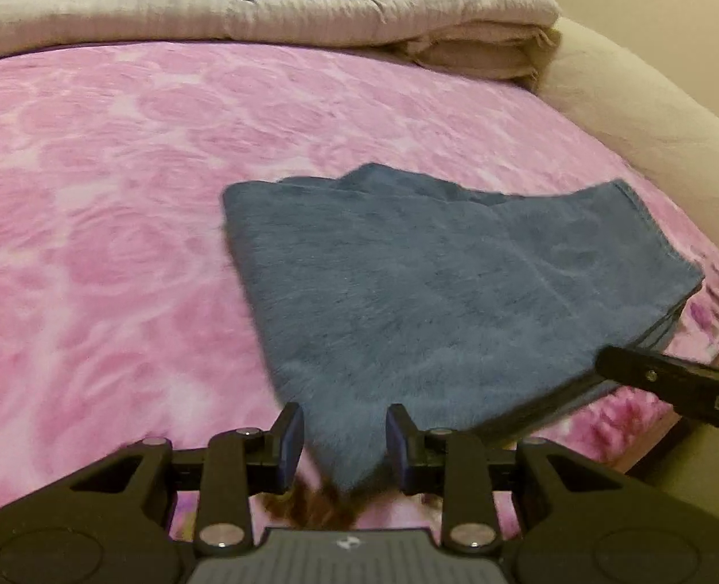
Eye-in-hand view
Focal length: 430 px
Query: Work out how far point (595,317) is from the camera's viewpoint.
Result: 29.6 centimetres
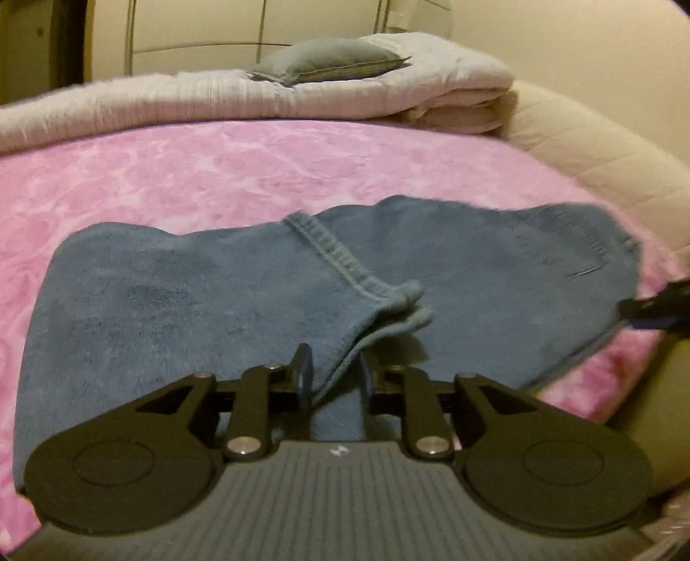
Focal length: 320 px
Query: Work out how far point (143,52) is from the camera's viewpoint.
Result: 122.1 centimetres
